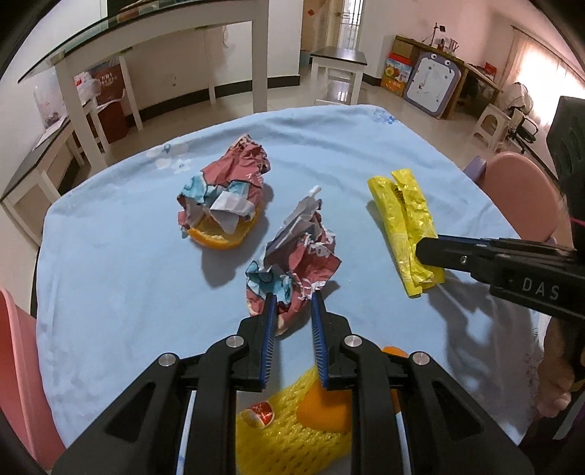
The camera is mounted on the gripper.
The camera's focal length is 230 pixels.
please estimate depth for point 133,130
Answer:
~48.7 inches
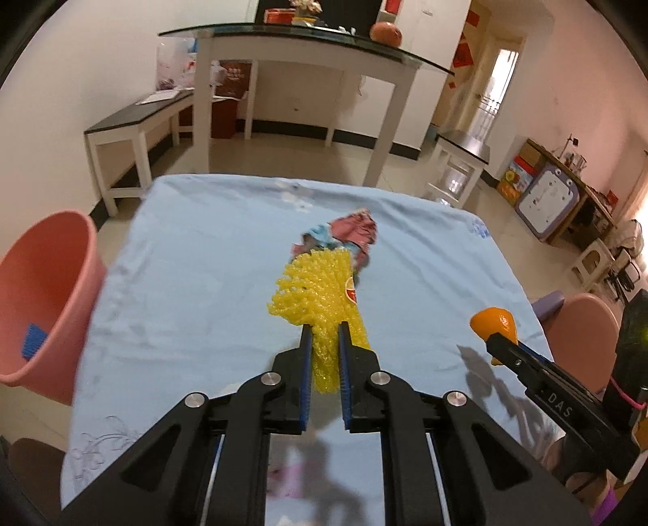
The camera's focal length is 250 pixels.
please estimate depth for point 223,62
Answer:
~44.8 inches
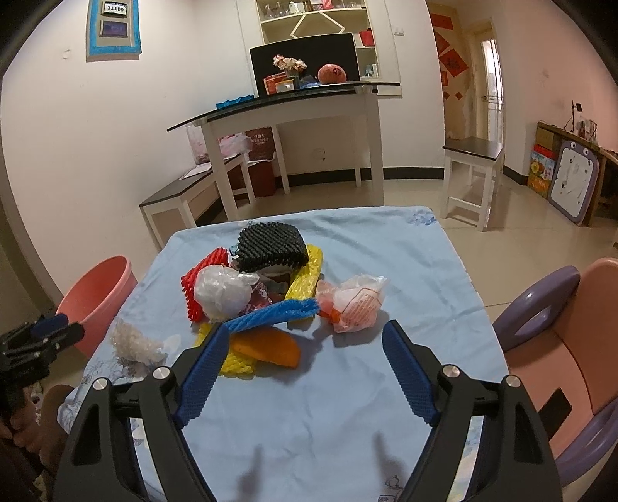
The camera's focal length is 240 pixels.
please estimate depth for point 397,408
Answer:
~5.9 inches
